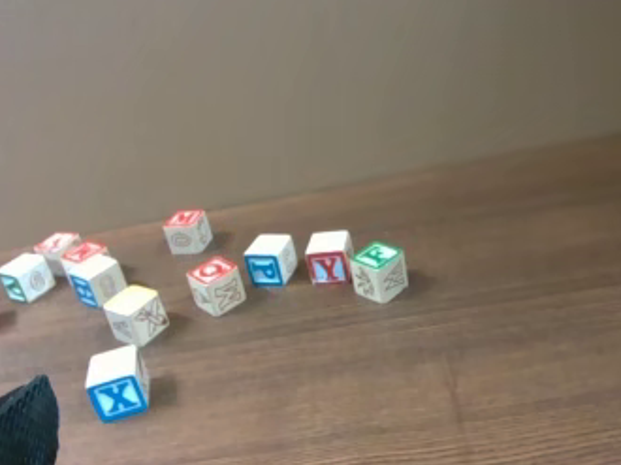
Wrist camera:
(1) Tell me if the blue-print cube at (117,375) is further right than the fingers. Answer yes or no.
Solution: no
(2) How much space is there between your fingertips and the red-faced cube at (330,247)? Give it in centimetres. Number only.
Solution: 36.9
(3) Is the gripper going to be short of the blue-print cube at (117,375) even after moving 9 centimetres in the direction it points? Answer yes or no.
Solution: yes
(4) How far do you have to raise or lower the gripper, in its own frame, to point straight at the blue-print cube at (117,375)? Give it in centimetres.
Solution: down: 18.1
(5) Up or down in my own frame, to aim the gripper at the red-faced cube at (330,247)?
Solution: down
